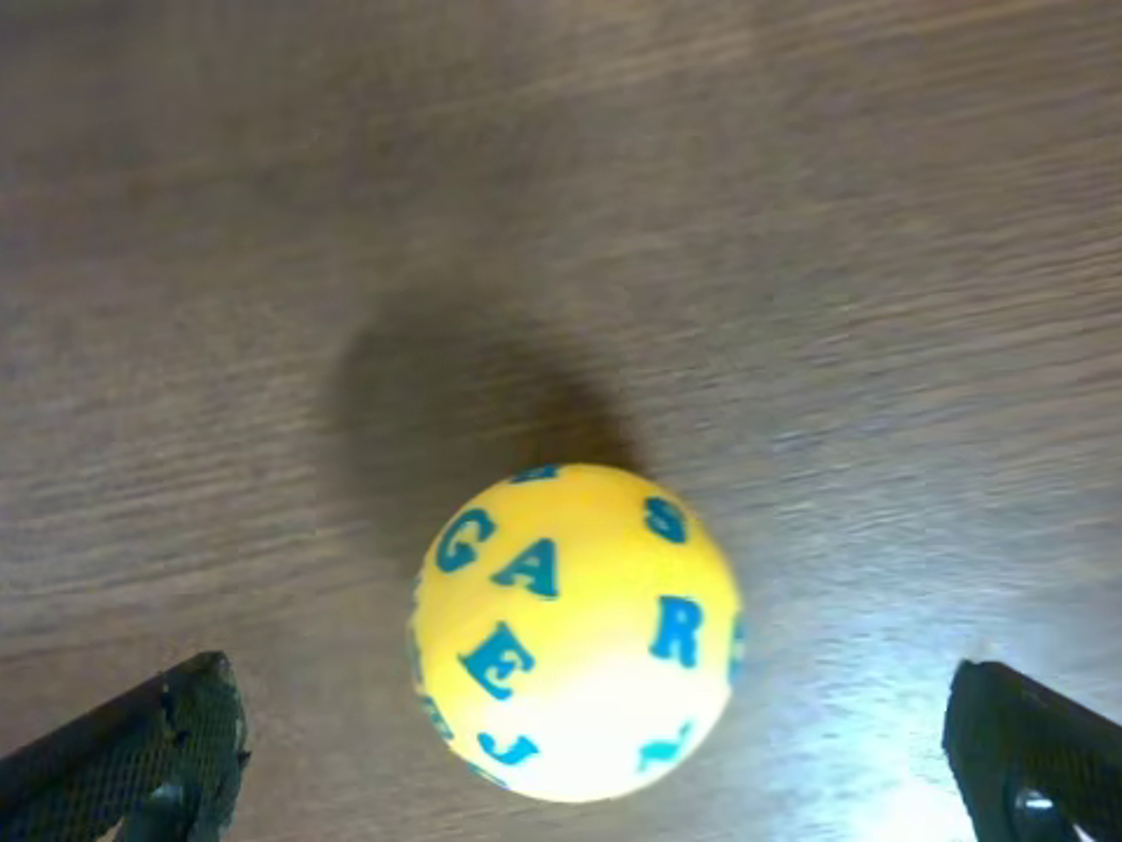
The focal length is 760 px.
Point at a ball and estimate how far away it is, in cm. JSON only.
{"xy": [576, 632], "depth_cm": 12.7}
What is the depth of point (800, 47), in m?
0.178
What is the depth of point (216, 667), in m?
0.090
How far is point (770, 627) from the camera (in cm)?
19.6
